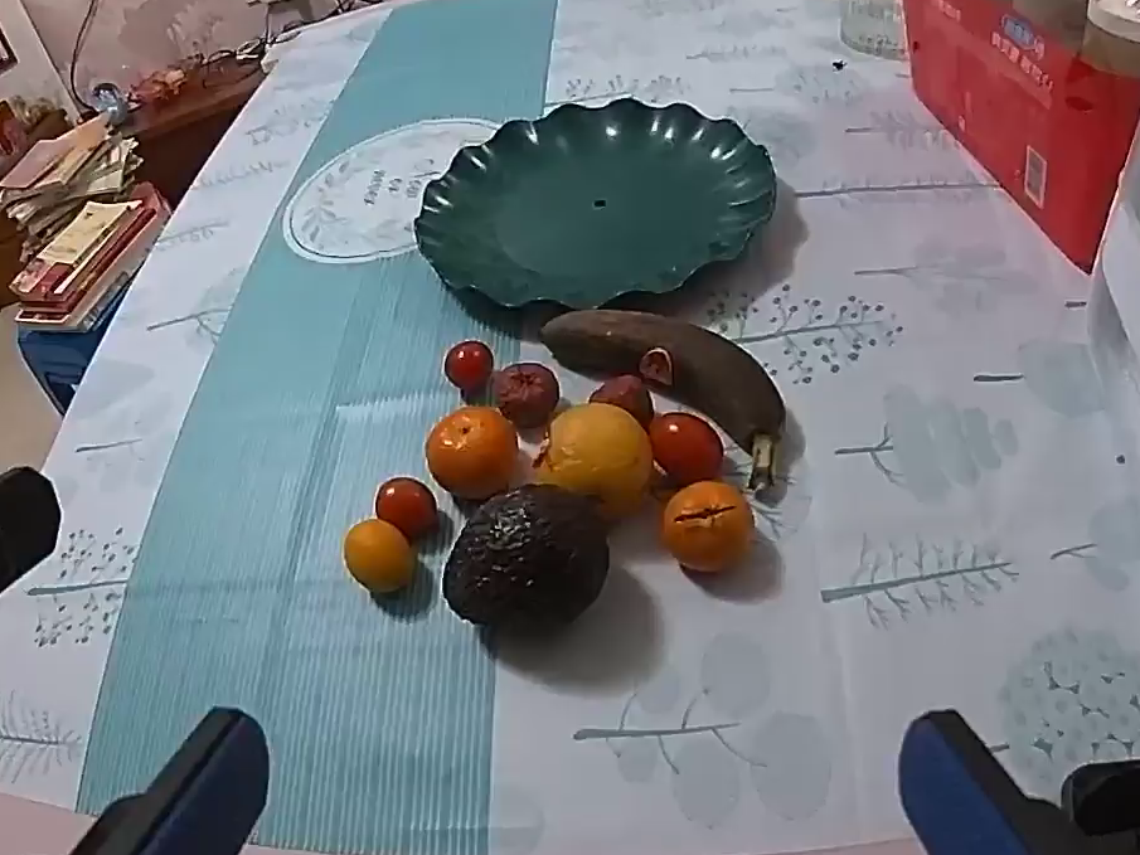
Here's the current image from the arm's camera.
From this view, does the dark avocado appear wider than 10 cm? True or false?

false

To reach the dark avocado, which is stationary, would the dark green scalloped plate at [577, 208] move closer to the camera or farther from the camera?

closer

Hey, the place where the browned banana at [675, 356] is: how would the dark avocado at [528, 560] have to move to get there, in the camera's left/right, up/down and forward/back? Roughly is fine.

7 cm right / 10 cm up / 8 cm forward

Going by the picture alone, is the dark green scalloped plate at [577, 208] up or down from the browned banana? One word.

up

